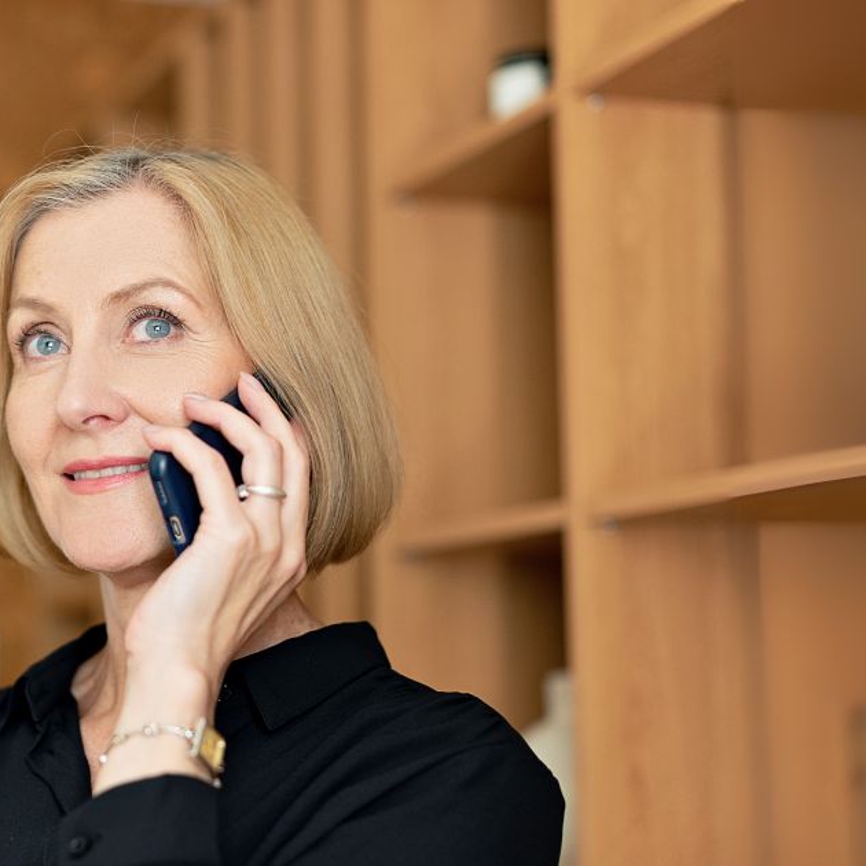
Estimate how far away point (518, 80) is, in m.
2.373
